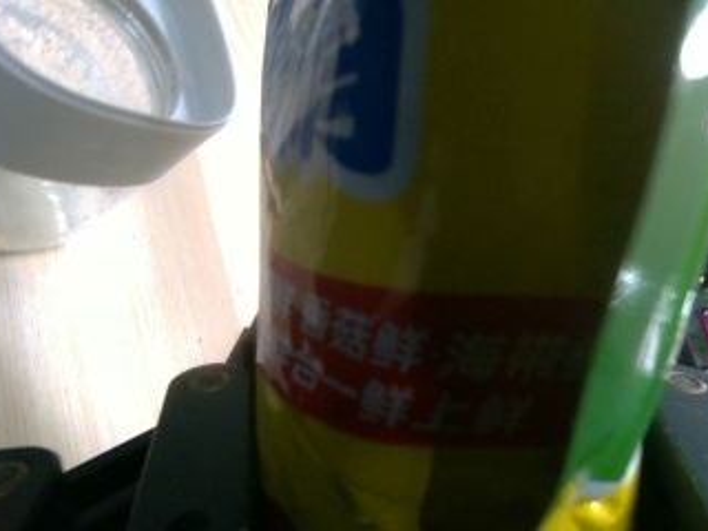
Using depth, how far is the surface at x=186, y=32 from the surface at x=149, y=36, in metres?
0.012m.
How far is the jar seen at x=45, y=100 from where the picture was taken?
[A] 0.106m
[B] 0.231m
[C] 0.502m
A
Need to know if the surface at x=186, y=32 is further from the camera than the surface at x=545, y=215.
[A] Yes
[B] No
A
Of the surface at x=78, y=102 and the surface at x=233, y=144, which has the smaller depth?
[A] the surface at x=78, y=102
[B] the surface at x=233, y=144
A
